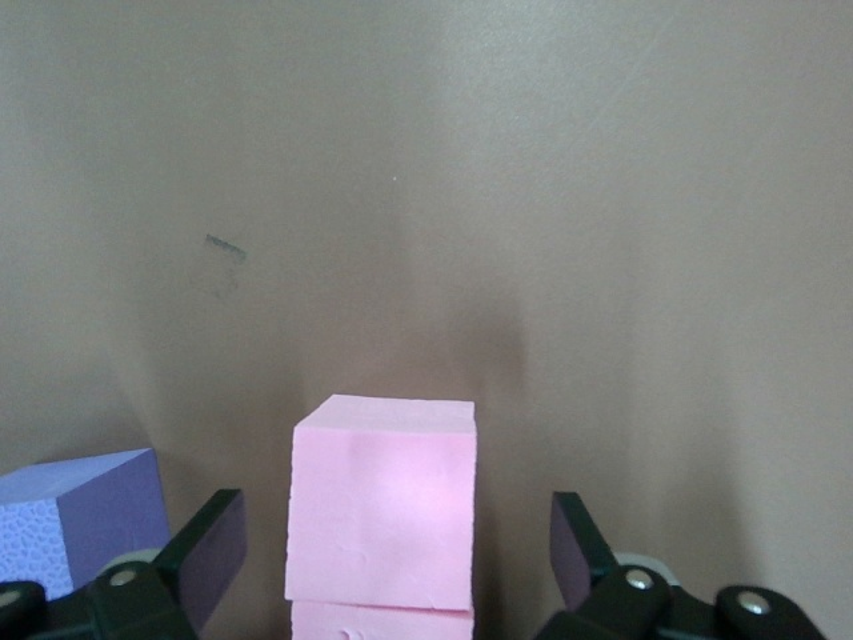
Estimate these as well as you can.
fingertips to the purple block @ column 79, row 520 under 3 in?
no

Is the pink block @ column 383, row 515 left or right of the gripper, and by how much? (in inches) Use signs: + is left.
+0.2

